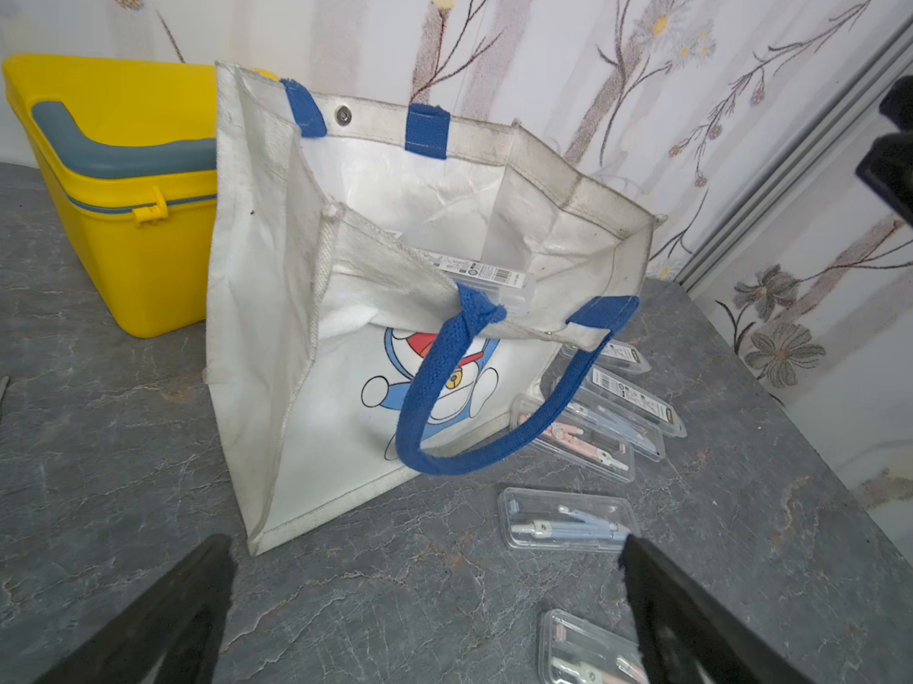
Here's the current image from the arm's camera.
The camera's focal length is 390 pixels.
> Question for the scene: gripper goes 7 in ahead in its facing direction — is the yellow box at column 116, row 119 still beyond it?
yes
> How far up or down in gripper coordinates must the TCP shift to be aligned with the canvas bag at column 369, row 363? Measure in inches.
down: 1.5 in
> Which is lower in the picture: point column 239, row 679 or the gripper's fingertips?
point column 239, row 679
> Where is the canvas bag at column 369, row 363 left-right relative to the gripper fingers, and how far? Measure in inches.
left: 1.4 in
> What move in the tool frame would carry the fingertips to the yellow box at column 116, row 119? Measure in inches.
left: 8.1 in, then up: 3.6 in, then forward: 8.9 in
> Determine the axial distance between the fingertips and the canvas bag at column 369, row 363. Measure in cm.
15.1 cm
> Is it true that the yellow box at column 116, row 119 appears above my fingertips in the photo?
yes
